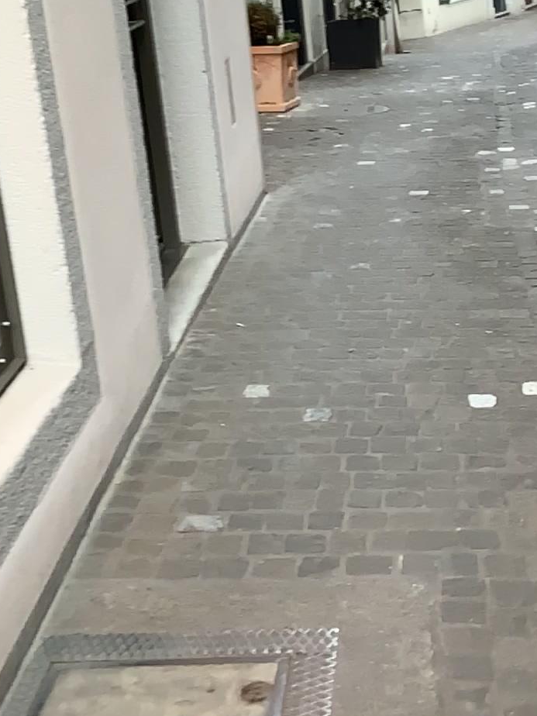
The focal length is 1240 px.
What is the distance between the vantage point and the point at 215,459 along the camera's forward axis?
3.49 meters

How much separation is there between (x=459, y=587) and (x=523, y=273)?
2.33 meters

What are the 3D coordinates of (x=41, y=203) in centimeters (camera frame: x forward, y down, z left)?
(304, -38, 56)

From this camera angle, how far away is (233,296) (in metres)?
4.92

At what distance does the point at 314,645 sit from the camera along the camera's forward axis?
2573 millimetres

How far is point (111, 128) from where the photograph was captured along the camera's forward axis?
140 inches

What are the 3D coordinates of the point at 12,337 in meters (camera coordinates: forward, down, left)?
(3.15, -0.05, 0.65)

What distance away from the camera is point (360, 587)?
2.78 m

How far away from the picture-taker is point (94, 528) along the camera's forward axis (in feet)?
10.3

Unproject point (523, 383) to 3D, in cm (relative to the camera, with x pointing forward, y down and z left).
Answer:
(381, 8, -78)

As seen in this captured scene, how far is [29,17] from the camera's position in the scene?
115 inches

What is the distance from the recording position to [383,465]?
3.36 meters

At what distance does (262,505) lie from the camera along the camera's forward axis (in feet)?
10.4
